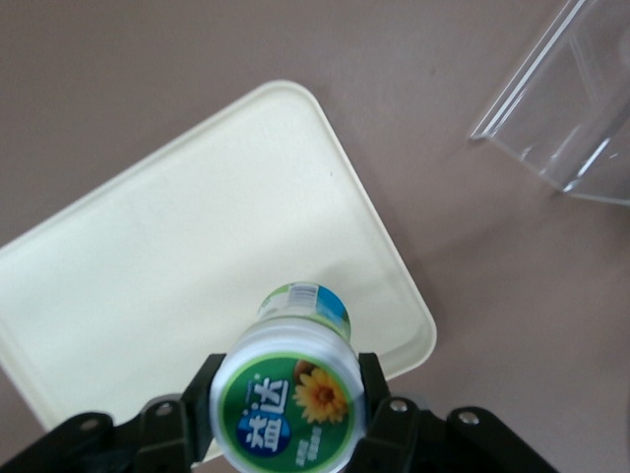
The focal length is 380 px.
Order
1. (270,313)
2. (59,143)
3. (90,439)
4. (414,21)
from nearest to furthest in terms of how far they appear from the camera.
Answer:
(90,439)
(270,313)
(414,21)
(59,143)

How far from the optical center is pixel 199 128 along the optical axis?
31.2 centimetres

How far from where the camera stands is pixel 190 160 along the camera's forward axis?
0.317 m

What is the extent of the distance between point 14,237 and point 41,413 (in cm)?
17.4

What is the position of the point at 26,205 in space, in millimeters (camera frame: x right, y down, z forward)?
(-263, -28, 337)

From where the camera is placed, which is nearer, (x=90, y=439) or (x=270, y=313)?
(x=90, y=439)

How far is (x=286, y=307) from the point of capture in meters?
0.164

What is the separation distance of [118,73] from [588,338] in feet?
1.492

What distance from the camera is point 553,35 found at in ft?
0.931

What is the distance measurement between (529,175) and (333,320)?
0.229 meters

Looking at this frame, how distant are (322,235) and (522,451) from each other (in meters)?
0.244

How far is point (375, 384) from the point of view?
119 mm

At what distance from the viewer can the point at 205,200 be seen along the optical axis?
1.058 ft

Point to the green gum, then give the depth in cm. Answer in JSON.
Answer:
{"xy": [291, 392], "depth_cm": 12.8}

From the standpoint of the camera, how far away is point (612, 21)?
0.279 m

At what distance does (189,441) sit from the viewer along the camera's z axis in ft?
0.347

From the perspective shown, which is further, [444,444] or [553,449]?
[553,449]

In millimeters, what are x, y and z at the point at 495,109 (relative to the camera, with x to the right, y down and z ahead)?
(138, -100, 296)
